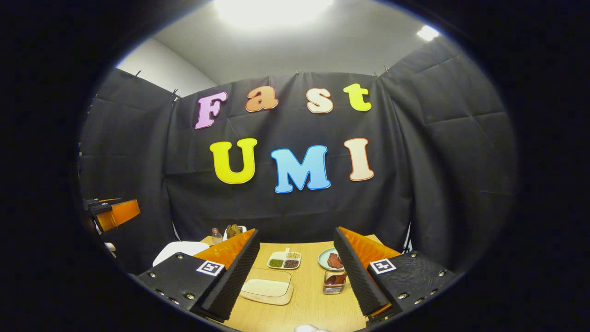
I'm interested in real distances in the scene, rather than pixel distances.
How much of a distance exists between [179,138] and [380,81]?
173.7 cm

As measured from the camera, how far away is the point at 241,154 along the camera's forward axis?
2.854 ft

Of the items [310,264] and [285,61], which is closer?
[310,264]

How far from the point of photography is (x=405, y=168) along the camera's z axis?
0.805m

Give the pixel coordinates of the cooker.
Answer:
(177,251)

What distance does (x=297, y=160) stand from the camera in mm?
886

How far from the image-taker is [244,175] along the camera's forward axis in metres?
0.861

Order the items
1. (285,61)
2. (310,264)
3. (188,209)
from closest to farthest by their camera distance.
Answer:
(310,264) → (188,209) → (285,61)

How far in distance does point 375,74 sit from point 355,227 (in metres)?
1.546

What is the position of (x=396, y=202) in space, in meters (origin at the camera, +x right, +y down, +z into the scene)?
(0.671, 0.252, 0.811)

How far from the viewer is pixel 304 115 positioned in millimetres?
902

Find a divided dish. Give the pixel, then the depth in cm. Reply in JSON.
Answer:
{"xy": [283, 260], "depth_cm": 58.2}

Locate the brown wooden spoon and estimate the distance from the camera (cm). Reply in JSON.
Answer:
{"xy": [337, 278], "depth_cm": 35.4}

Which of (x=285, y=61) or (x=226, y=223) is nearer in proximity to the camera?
(x=226, y=223)

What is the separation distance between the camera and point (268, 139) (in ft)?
2.903

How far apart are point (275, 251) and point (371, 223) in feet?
2.139

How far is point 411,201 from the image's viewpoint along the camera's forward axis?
2.485 ft

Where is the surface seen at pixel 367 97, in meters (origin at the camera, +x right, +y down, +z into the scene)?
(0.547, -0.624, 0.929)

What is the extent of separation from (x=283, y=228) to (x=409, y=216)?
2.870 ft

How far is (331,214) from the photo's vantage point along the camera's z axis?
0.872 m
